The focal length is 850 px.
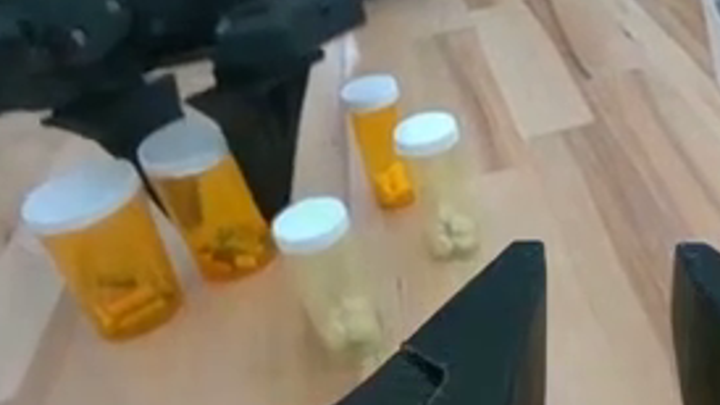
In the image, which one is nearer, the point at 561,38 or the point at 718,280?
the point at 718,280

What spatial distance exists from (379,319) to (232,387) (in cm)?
6.0

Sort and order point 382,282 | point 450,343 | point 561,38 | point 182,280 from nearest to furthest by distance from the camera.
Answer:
point 450,343 < point 382,282 < point 182,280 < point 561,38

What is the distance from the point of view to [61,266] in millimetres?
377

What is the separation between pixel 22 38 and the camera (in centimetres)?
32.2

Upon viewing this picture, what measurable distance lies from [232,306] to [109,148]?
8.7cm

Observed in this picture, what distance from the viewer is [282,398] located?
1.098 ft

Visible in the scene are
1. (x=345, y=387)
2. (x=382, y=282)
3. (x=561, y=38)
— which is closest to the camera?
(x=345, y=387)

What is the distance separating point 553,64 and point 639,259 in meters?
0.206

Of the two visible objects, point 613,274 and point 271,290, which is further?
point 271,290

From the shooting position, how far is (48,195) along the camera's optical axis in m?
0.372

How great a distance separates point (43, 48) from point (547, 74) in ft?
0.919

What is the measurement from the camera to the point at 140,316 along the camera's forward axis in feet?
1.277

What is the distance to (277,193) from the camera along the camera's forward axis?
0.394 meters

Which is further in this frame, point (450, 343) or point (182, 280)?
point (182, 280)

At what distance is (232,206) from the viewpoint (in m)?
0.387

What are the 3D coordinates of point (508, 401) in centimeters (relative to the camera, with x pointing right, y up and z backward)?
(1.2, -1.5, -6.7)

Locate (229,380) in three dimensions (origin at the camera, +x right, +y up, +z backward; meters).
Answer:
(-0.047, -0.068, -0.353)

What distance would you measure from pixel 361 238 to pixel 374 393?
0.338 metres

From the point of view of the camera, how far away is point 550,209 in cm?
38.2

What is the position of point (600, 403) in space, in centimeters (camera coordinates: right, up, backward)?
(8.0, -6.7, -27.8)

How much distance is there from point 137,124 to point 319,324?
122 millimetres

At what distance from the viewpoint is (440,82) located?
1.721 feet
